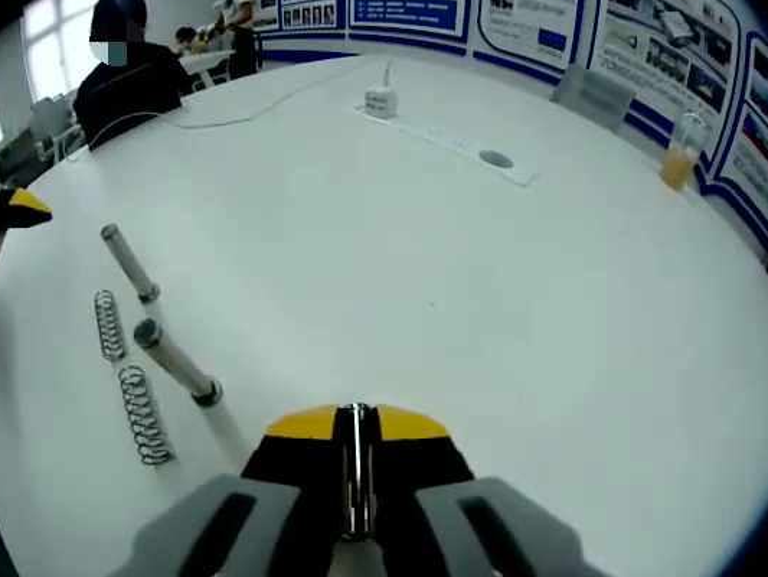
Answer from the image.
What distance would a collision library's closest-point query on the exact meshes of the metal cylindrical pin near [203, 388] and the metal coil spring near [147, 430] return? ~0.9 inches
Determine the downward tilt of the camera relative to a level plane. ~50 deg
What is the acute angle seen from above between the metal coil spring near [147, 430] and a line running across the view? ~49 deg
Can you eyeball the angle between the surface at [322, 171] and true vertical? ~90 deg
